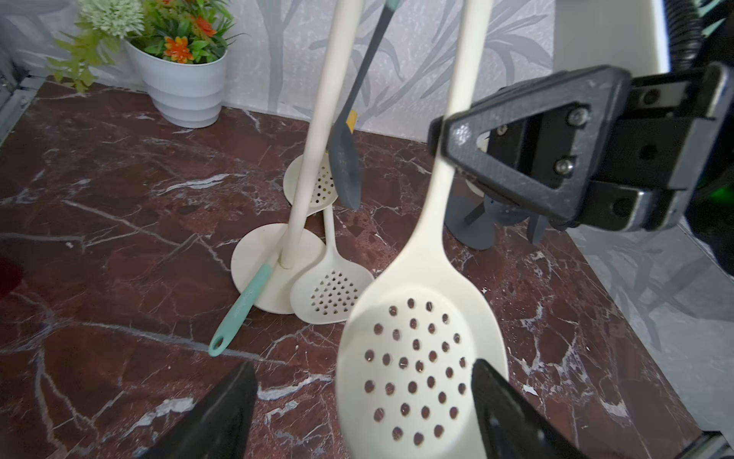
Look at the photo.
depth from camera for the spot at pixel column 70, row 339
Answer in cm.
25.6
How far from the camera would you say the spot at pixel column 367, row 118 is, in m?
0.640
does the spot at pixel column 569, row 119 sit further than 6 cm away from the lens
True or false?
True.
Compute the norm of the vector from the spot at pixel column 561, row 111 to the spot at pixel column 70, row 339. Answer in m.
0.438
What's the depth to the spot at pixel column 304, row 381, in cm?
30.9
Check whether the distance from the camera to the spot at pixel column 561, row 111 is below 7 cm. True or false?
False.
